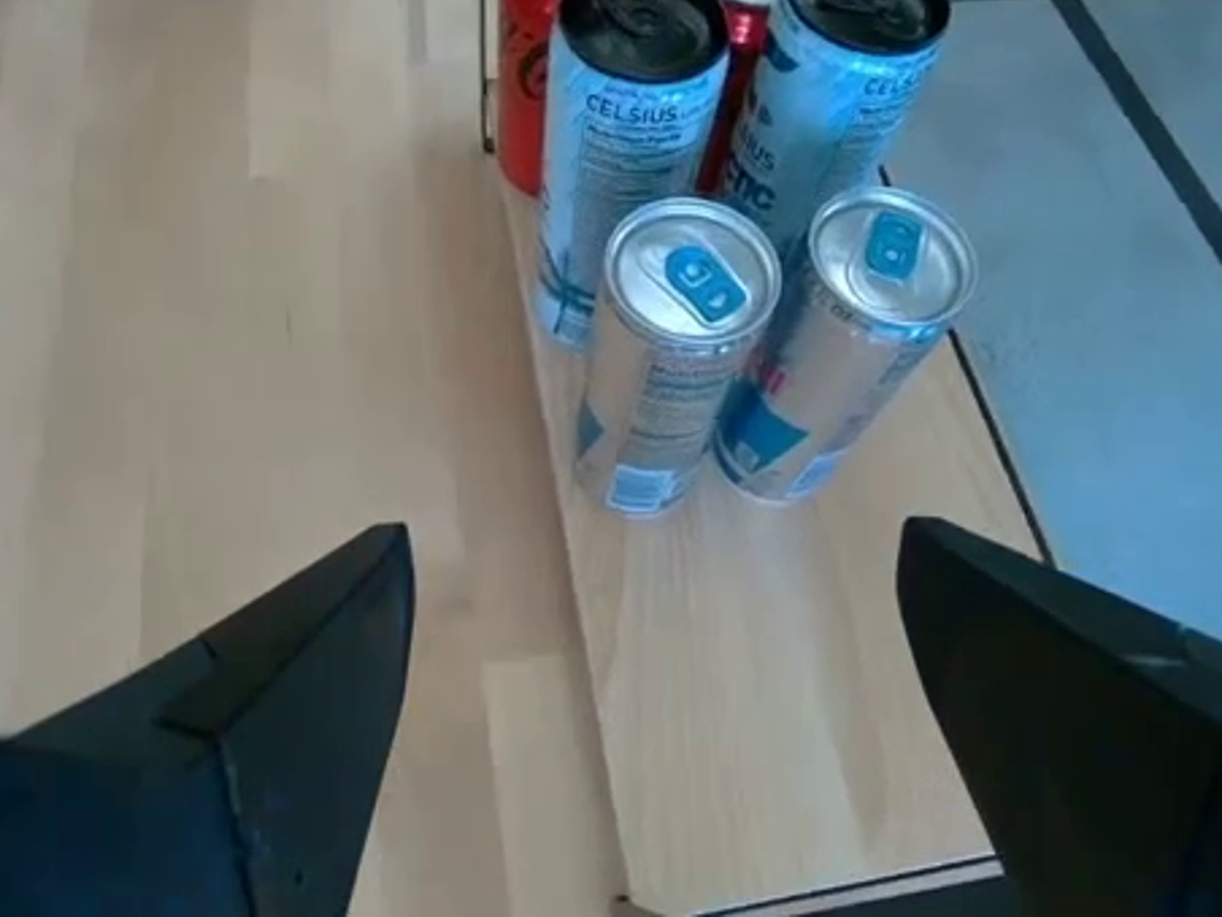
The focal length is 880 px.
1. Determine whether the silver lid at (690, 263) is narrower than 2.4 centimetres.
nope
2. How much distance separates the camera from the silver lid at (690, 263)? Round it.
around 26 centimetres
